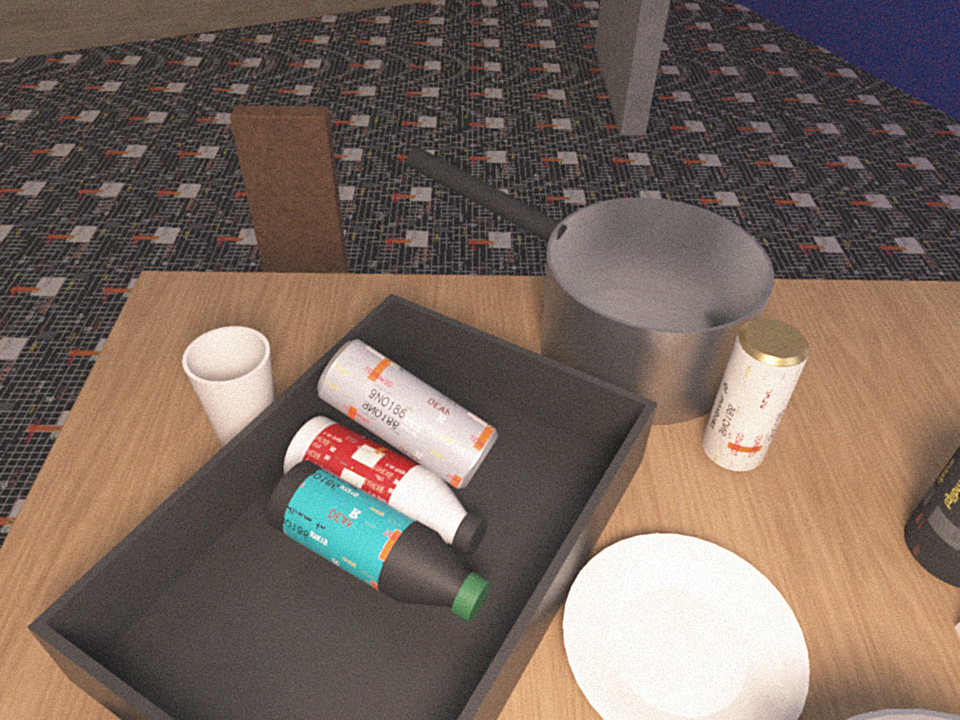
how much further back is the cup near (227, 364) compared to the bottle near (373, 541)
The gap is 4.9 inches.

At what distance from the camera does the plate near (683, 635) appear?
About 21.6 inches from the camera.

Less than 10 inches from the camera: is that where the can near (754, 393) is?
no

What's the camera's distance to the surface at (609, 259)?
31.5 inches.

